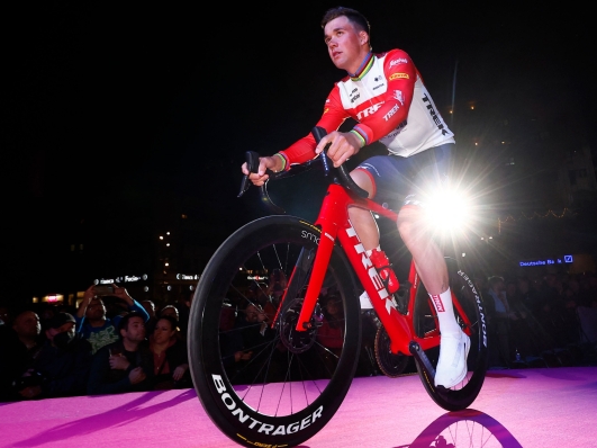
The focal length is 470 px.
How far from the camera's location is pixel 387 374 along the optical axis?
8.41 feet

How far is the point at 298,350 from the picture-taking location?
1.84 m

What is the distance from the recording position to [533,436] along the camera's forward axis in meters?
2.02

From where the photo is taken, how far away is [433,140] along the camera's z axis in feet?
8.69

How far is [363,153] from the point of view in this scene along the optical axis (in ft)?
50.4

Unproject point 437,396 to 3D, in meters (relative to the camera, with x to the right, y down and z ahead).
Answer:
(0.73, 0.90, 2.45)

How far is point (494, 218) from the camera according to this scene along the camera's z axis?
26.6 meters

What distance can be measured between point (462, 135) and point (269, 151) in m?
18.5

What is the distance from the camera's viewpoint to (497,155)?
32.1 metres

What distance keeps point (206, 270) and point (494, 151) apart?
33533mm

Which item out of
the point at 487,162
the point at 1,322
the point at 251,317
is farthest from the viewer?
the point at 487,162

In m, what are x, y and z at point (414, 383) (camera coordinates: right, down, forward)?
(0.87, 1.20, 3.51)

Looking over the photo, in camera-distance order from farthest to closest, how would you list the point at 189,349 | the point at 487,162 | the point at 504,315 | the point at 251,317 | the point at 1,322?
the point at 487,162, the point at 504,315, the point at 1,322, the point at 251,317, the point at 189,349

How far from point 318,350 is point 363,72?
5.09 ft

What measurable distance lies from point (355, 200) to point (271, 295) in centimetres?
60

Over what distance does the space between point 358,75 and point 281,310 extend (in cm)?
137

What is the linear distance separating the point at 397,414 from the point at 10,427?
1888mm

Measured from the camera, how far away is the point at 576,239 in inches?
1113

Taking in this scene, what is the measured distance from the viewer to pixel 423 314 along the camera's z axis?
2.83 metres

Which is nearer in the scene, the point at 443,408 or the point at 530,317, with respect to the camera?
the point at 443,408

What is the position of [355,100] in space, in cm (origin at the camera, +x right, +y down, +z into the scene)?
(32, -68, 259)

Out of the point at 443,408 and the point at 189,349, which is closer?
the point at 189,349

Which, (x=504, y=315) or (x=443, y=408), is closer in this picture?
(x=443, y=408)
